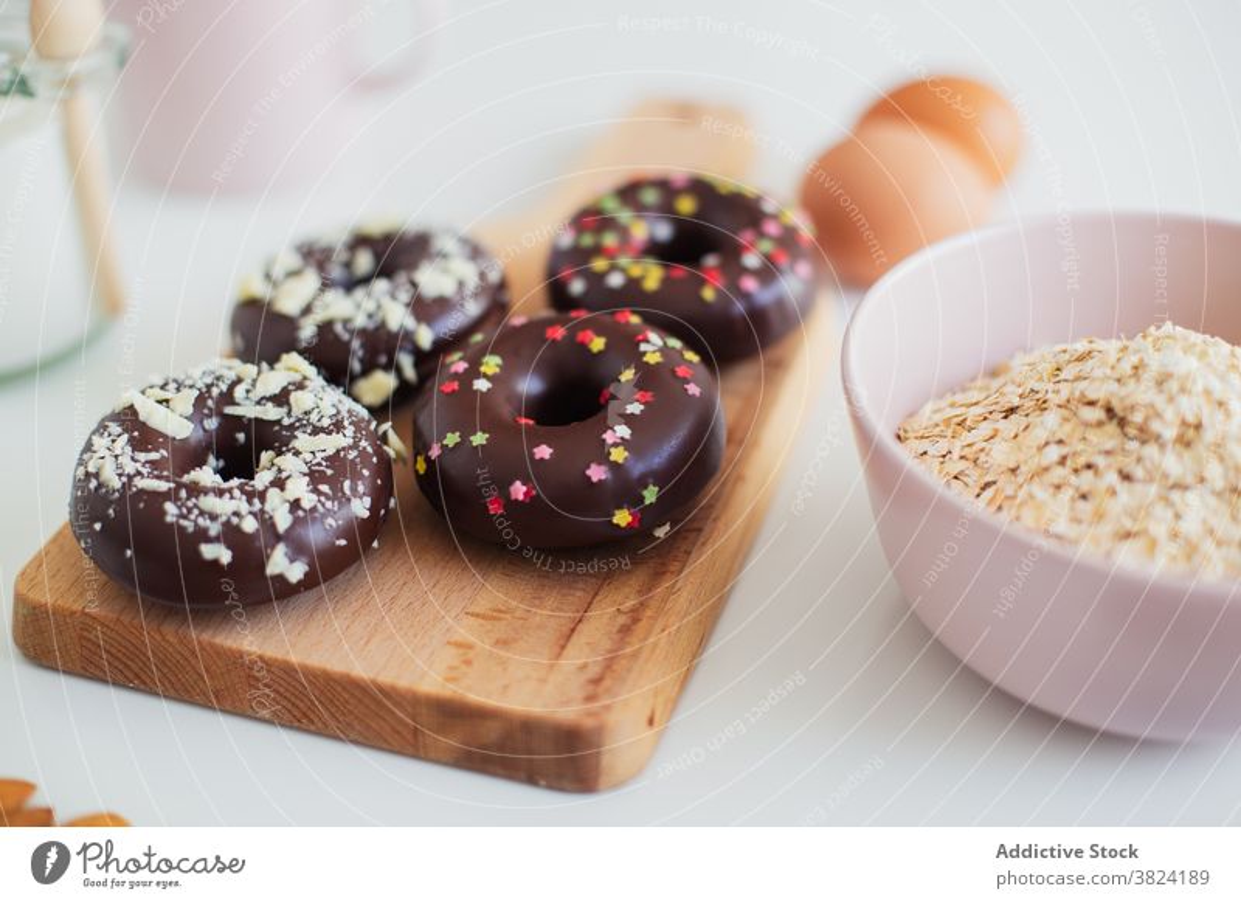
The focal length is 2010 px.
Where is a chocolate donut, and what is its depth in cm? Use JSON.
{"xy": [231, 484], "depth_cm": 48.4}
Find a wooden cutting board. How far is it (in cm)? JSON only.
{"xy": [473, 604], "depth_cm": 49.6}
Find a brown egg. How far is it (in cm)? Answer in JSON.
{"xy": [891, 197], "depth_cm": 62.7}
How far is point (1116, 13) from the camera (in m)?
0.80
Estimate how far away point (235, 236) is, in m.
0.67
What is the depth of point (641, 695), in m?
0.47
